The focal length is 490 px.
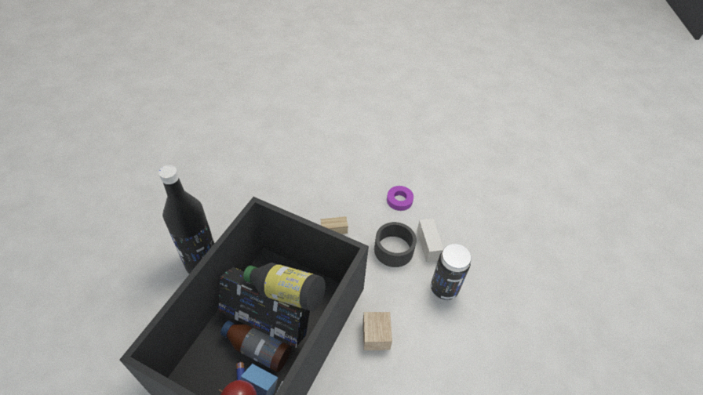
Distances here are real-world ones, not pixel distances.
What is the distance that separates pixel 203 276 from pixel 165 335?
119 millimetres

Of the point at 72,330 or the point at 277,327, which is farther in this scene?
the point at 72,330

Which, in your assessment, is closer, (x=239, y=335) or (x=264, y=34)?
(x=239, y=335)

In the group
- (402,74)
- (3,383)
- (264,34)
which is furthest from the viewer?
(264,34)

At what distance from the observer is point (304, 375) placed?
829 mm

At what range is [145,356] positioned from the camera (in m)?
0.82

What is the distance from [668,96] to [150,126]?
1566 mm

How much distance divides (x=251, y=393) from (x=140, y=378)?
187 mm

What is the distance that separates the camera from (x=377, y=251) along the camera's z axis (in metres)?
1.09

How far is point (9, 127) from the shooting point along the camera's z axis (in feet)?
4.36

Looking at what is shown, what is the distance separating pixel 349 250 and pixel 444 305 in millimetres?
257

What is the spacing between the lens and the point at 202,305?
93.8 centimetres

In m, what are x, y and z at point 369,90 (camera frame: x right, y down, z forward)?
(0.056, -0.328, 1.486)

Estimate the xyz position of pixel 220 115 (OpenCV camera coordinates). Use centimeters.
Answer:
(-37.4, -23.5, 139.0)

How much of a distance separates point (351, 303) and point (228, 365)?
26.6 centimetres

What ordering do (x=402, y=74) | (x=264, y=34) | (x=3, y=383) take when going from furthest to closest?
(x=264, y=34), (x=402, y=74), (x=3, y=383)

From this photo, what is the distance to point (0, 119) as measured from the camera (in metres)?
1.35

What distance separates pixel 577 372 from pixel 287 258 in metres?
0.64

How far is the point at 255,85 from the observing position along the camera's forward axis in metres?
1.48

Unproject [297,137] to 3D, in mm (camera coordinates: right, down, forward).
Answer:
(-149, -166, 1345)

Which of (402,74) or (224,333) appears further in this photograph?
(402,74)

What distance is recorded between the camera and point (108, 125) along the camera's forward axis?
134.7 centimetres

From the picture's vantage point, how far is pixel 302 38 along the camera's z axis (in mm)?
1648
